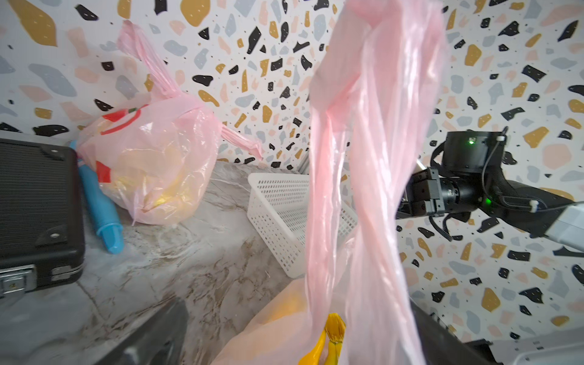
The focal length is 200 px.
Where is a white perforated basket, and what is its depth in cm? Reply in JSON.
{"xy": [278, 196], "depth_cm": 61.0}
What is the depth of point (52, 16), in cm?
31.9
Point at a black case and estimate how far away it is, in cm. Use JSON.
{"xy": [45, 247], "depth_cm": 21.8}
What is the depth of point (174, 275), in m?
0.329
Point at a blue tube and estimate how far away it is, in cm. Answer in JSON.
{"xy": [108, 227], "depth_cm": 30.0}
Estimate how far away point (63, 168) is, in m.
0.294
